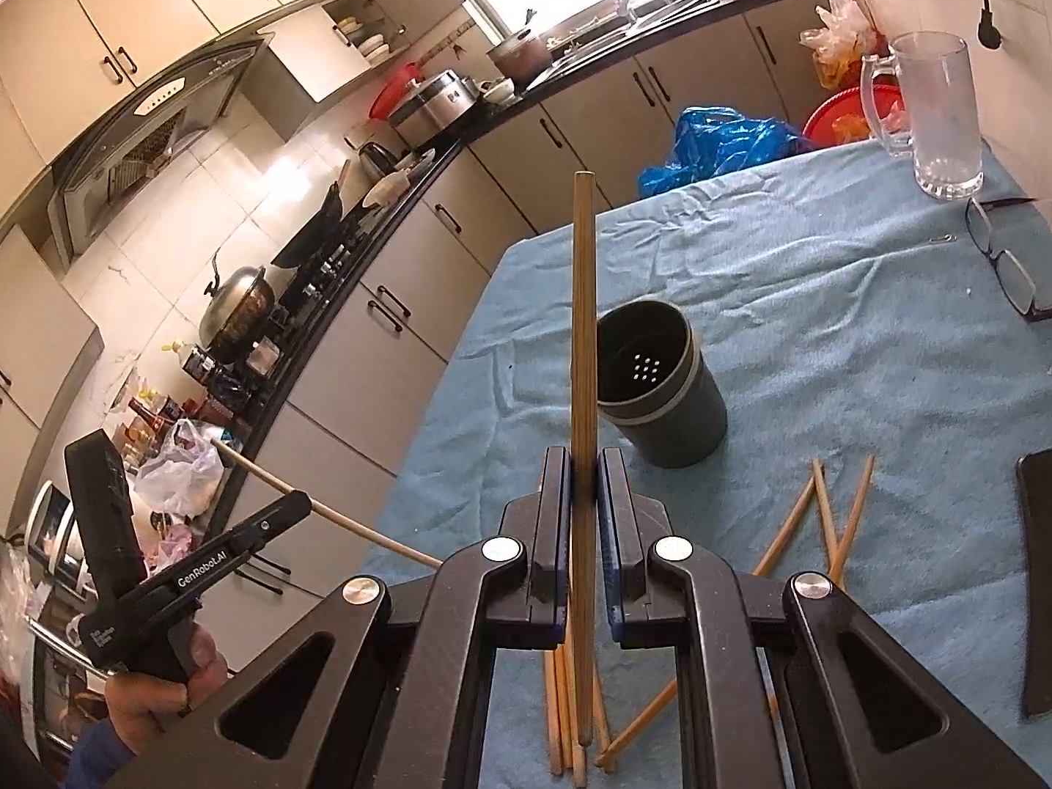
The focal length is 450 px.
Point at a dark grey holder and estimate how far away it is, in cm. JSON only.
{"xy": [659, 394], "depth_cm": 25.2}
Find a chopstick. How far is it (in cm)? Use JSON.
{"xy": [789, 526], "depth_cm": 23.9}
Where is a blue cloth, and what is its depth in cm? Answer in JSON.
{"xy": [847, 308], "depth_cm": 31.8}
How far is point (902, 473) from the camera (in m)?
0.220
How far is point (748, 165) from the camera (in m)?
0.642
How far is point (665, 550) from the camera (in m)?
0.078
